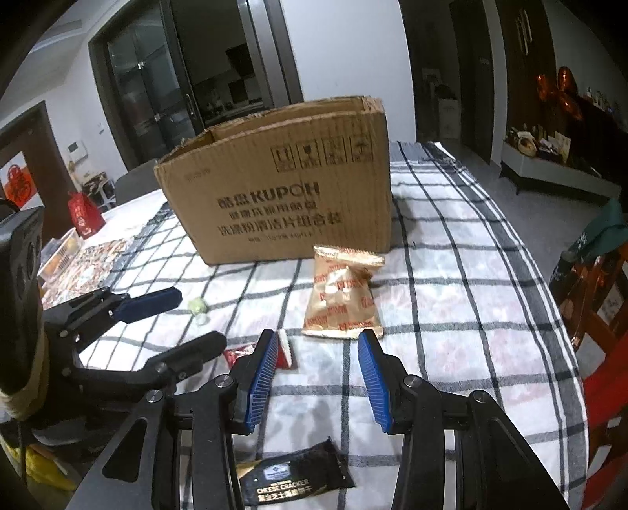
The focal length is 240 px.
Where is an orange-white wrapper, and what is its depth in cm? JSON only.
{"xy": [341, 307], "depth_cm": 18.9}
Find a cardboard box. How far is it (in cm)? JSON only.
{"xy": [271, 184], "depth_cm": 20.1}
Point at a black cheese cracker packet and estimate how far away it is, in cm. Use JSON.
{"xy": [310, 471], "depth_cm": 11.3}
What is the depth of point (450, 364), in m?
0.155
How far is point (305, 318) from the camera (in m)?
0.202
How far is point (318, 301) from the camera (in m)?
0.197
